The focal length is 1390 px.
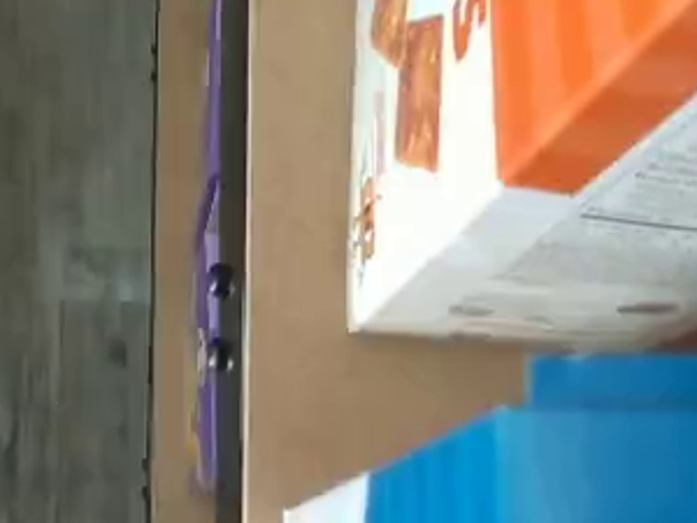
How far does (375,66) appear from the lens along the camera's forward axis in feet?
0.984

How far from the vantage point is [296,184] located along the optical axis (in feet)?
1.094

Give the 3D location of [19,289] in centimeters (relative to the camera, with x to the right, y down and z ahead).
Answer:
(-23.8, 2.1, 102.4)

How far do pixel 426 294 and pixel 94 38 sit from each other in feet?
2.774

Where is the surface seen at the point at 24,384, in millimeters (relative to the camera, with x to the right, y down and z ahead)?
(-232, 88, 1009)

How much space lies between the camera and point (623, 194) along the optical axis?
20.0cm

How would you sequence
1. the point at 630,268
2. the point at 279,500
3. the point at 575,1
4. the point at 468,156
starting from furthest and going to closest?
the point at 279,500
the point at 630,268
the point at 468,156
the point at 575,1

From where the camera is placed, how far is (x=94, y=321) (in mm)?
1027

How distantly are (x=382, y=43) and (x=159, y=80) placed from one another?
73.7 centimetres

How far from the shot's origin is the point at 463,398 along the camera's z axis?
327 millimetres

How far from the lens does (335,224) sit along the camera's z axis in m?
0.333

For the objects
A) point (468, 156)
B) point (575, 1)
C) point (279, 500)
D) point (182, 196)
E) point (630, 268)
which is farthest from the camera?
point (182, 196)

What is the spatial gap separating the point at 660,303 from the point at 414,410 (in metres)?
0.076

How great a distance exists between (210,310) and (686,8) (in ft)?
2.157

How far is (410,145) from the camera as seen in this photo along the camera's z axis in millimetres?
262

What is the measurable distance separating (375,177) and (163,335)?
691mm

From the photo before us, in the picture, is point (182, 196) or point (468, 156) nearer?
point (468, 156)

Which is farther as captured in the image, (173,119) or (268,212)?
(173,119)

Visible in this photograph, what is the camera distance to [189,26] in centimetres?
101.9

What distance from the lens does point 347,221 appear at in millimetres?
333

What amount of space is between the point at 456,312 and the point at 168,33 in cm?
76.5

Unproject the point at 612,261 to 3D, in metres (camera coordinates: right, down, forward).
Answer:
(0.045, 0.000, 0.238)
